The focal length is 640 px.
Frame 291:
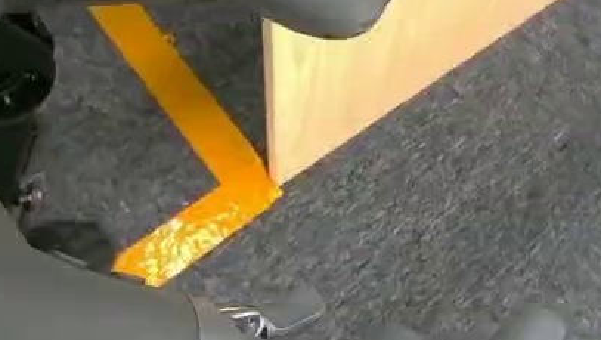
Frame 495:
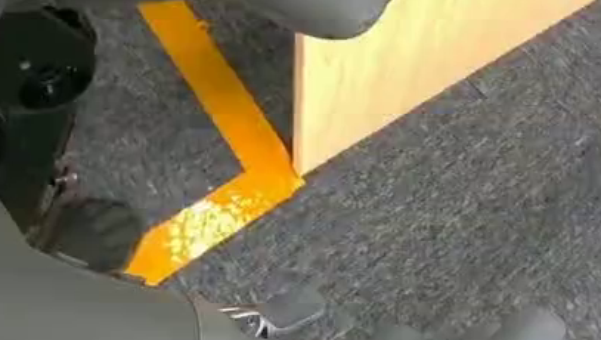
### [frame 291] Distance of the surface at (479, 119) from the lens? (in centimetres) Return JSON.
{"result_cm": 81.9}

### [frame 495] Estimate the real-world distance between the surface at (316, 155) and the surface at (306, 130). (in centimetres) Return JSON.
{"result_cm": 8.4}

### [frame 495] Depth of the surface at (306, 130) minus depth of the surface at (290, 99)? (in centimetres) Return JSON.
{"result_cm": -15.4}

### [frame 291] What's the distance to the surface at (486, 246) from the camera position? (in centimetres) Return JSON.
{"result_cm": 75.1}

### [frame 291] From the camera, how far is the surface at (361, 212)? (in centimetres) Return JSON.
{"result_cm": 76.8}

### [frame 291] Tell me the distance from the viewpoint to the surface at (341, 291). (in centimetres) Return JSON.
{"result_cm": 73.1}

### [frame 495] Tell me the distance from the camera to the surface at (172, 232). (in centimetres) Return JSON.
{"result_cm": 77.6}

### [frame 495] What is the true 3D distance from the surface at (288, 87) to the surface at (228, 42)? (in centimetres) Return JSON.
{"result_cm": 10.5}

